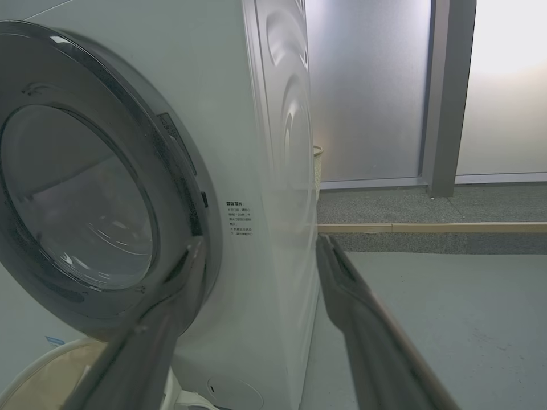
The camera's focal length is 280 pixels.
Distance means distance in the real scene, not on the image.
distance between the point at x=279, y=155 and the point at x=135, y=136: 17 cm
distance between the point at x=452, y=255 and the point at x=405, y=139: 45 cm
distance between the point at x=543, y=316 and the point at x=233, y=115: 82 cm
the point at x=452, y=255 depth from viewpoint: 88 cm
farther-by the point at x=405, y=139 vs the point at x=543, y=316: 43 cm
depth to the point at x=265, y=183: 31 cm
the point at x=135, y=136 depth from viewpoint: 29 cm
